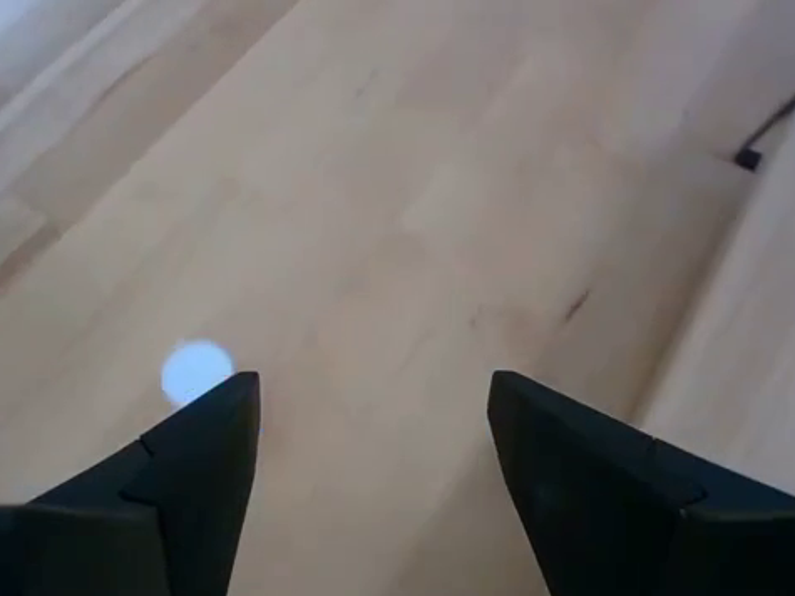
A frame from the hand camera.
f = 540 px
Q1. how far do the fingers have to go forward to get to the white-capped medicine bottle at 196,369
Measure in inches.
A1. Still 5.6 inches.

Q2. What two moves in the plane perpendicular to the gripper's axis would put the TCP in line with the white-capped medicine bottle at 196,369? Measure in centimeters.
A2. You'd move 7.2 centimeters to the left and 6.4 centimeters down.

